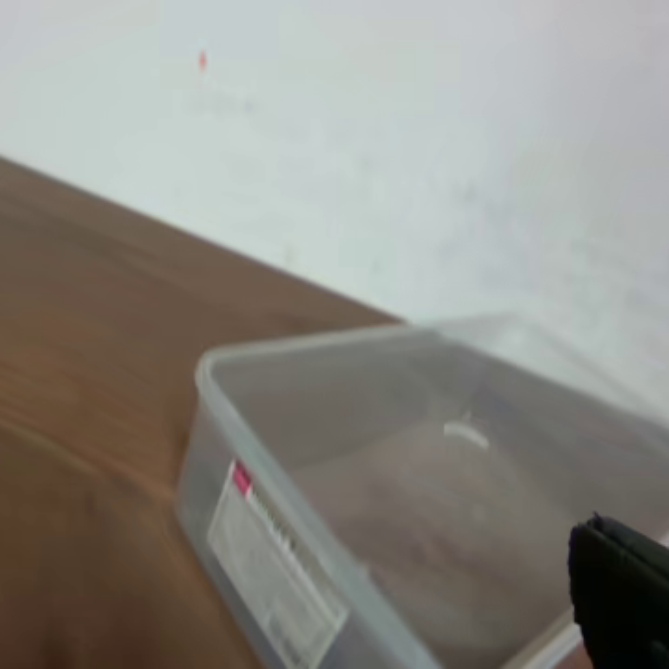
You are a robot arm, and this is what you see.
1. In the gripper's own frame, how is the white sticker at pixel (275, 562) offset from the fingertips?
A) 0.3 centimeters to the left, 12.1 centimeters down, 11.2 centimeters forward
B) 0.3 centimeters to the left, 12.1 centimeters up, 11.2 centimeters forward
A) 0.3 centimeters to the left, 12.1 centimeters down, 11.2 centimeters forward
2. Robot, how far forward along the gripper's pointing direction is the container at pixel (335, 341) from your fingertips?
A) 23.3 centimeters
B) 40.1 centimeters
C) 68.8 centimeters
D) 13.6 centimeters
A) 23.3 centimeters
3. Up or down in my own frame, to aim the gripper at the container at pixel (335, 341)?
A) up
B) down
B) down
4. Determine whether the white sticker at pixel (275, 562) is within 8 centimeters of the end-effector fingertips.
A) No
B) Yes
A) No
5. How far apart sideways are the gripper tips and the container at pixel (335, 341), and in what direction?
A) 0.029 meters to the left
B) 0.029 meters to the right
B) 0.029 meters to the right
